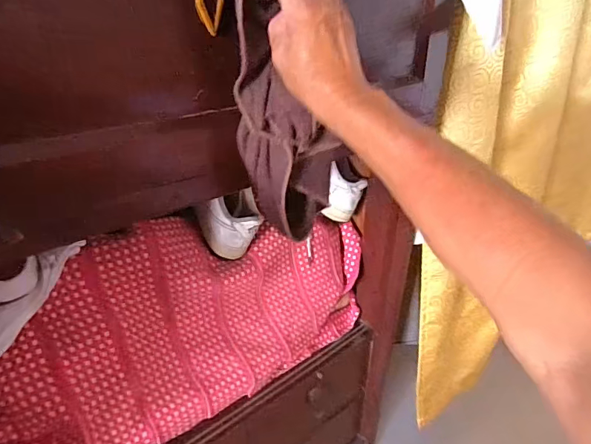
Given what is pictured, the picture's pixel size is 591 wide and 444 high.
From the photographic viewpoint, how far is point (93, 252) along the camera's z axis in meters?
0.542

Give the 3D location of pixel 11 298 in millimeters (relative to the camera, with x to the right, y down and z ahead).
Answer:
(-324, 86, 473)

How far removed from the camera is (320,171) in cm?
43.4

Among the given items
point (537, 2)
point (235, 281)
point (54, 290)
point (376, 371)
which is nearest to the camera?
point (54, 290)

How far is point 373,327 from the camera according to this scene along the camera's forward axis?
2.906ft

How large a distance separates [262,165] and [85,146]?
26.5 centimetres

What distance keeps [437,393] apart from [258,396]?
21.00 inches

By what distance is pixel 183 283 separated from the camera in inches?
23.99

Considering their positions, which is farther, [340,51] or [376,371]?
[376,371]

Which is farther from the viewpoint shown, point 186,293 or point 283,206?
point 186,293

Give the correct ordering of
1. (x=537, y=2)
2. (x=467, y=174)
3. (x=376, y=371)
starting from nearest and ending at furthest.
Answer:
(x=467, y=174) → (x=537, y=2) → (x=376, y=371)

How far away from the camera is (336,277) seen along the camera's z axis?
81.4cm

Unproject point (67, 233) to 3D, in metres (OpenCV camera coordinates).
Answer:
(-0.288, 0.014, 0.520)

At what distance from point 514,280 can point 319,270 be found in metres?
0.563

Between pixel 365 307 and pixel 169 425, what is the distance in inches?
17.19

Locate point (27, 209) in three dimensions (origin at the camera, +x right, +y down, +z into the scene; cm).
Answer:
(-31.0, -1.6, 47.3)

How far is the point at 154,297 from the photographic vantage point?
607 mm

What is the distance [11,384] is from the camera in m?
0.503

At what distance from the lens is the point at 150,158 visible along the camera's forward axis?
58.3cm

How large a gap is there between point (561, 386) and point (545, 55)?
0.760 meters

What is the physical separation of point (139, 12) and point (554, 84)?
29.58 inches

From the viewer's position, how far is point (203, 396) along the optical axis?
63.9 cm
